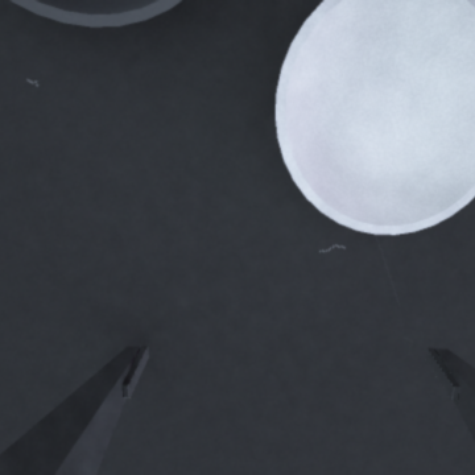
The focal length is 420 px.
how far up or down should you move the gripper, in its own frame, to line up on the bowl at pixel (396, 110) in centimetres? Answer: 8.8 up
Along the approach direction, how far must the gripper still advance to reach the bowl at pixel (396, 110) in centimetres? Answer: 1.5
Robot, is pixel (271, 263) under 6 centimeters from your finger tips? Answer: Yes
How far laterally do the gripper fingers have to travel to be aligned with the bowl at pixel (396, 110) in centimetres? Answer: 3.8 right
Hey, is pixel (367, 325) within 1.5 centimeters of your fingertips right now? Answer: No
